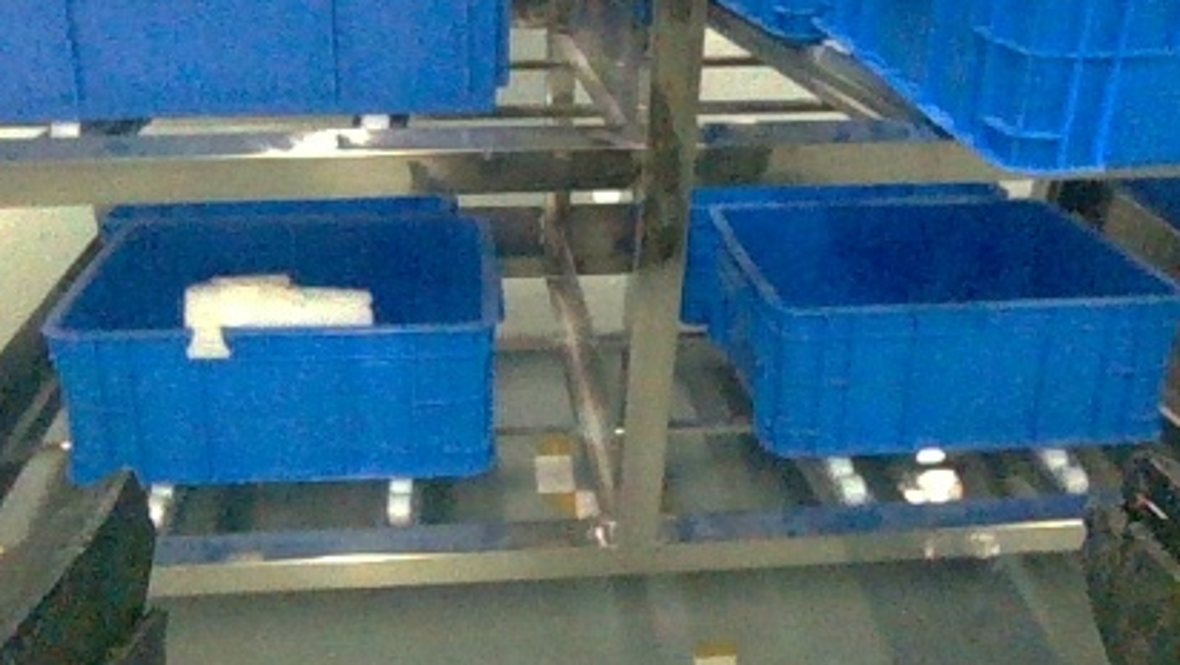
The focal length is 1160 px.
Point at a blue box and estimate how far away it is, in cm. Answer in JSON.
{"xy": [388, 396], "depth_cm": 110.1}
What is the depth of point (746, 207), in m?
1.41
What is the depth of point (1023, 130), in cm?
76.1
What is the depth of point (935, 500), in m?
1.23
